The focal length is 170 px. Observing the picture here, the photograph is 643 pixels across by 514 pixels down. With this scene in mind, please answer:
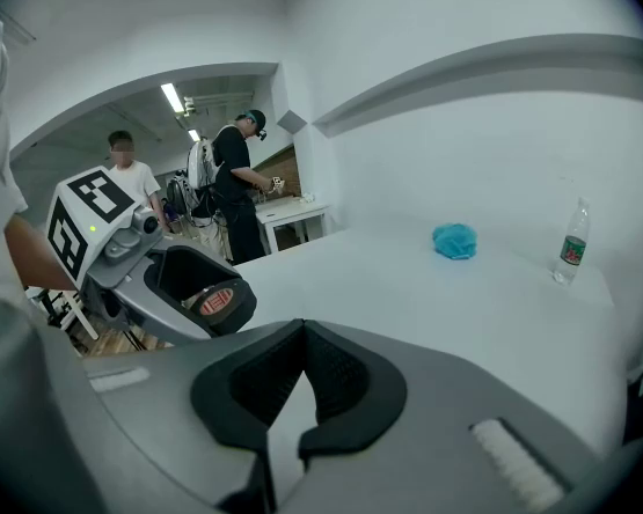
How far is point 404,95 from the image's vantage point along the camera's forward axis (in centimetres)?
67.9

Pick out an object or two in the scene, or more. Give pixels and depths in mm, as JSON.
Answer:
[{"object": "roll", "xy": [220, 301], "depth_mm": 157}]

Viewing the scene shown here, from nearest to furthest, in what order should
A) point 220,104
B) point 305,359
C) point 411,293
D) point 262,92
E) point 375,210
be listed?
point 305,359 < point 411,293 < point 375,210 < point 262,92 < point 220,104

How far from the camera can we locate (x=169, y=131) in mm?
3286

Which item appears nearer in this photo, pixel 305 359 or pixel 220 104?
pixel 305 359

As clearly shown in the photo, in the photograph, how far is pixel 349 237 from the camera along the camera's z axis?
0.730 metres

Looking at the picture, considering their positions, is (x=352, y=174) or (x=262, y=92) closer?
(x=352, y=174)

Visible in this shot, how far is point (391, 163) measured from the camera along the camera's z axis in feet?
3.151

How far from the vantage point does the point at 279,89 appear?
113.9 centimetres

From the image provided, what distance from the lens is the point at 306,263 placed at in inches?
22.70

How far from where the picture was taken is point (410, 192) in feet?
3.026

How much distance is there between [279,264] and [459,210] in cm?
85.3

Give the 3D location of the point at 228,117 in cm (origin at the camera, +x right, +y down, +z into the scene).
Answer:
(-240.6, -365.5, 337.9)

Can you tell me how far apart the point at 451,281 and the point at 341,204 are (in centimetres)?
130.0

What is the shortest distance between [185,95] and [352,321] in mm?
4586

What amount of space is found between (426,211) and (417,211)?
0.059 metres

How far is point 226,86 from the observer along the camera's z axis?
2195 mm

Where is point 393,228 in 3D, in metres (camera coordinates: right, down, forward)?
(0.326, -0.123, 0.763)
